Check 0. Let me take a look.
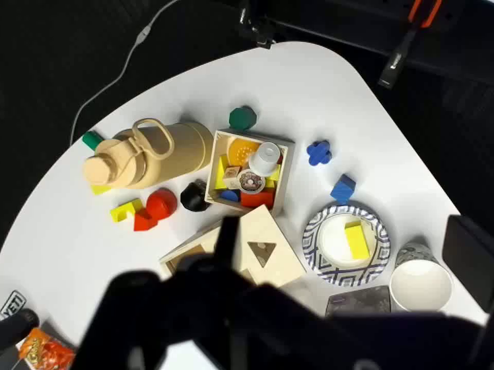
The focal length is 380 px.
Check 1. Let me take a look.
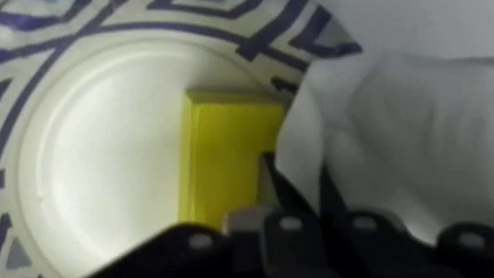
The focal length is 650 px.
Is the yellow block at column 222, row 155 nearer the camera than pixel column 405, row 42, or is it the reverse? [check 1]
The yellow block at column 222, row 155
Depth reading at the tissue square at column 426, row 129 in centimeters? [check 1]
Approximately 16.6 cm
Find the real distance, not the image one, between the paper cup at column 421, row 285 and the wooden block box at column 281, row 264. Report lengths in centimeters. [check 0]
Approximately 23.4 cm
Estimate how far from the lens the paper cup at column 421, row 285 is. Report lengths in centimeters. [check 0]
Approximately 59.7 cm
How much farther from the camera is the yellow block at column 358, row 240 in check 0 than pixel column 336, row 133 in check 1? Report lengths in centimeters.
48.5 cm
